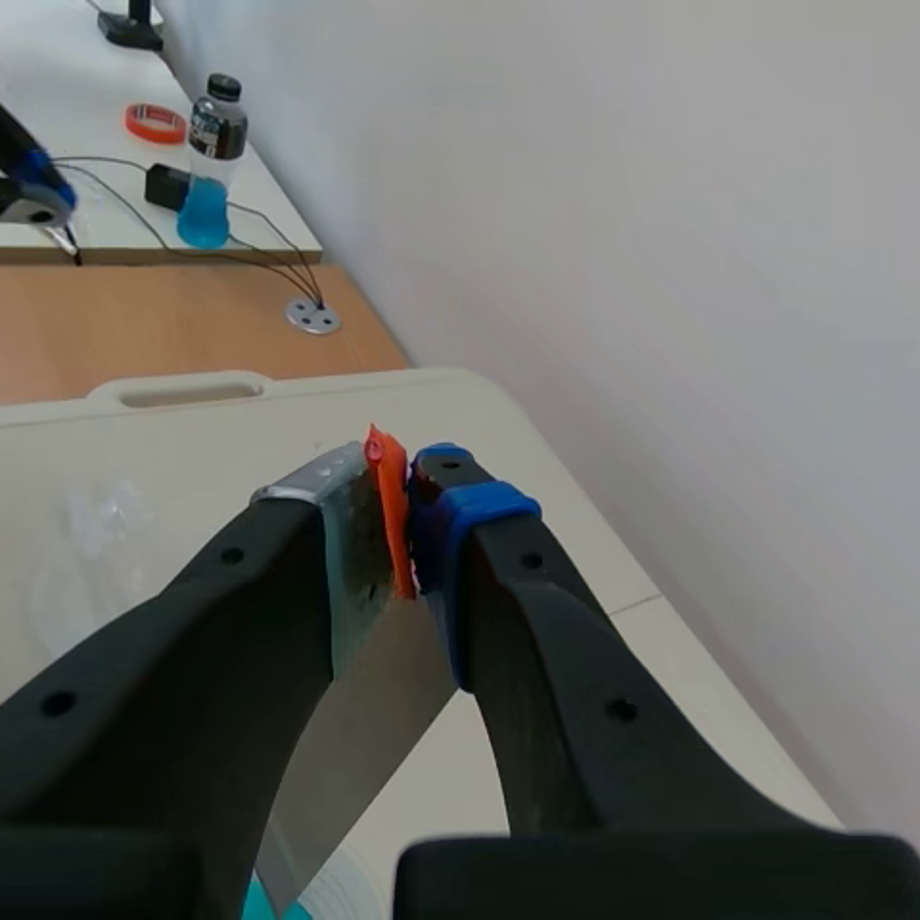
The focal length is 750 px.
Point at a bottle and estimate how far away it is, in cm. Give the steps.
Location: (221, 123)
Edge pixels: (199, 245), (227, 75)
Apparent span = √((227 − 199)² + (245 − 75)²) = 172 px
True span ≈ 22.4 cm
Depth = focal length × true span / apparent span = 750 × 22.4 / 172 = 97.7 cm
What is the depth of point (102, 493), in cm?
46.3
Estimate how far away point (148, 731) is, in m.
0.067
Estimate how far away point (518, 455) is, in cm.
63.4
